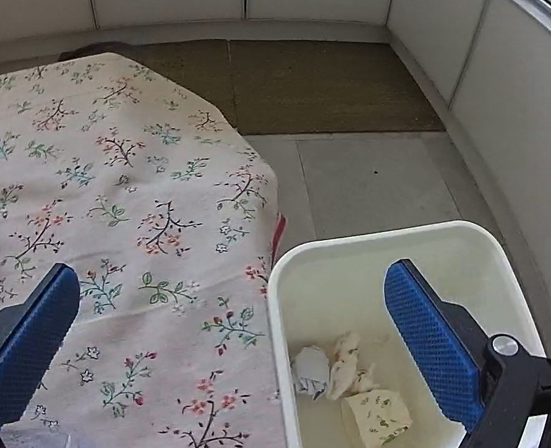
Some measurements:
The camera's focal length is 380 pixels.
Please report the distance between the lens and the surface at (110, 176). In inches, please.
12.9 inches

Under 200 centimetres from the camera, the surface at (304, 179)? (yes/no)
yes

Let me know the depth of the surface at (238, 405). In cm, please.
23.1 centimetres

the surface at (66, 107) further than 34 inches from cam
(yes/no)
no

